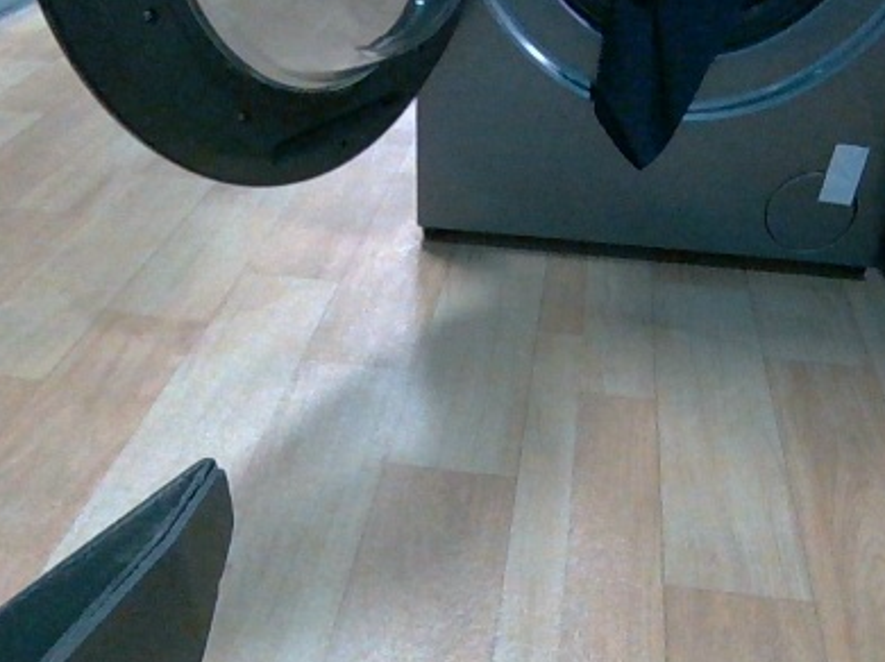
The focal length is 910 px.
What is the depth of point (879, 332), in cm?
111.2
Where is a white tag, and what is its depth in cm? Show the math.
Position in the image: (847, 168)
Edge pixels: (835, 202), (853, 146)
Span in the image = √((853 - 835)² + (202 - 146)²) = 59 px
Real span ≈ 7.2 cm
Distance from the camera = focal length · real span / span in the image = 910 · 7.2 / 59 = 111.1 cm
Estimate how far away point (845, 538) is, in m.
0.822
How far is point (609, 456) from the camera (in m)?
0.892
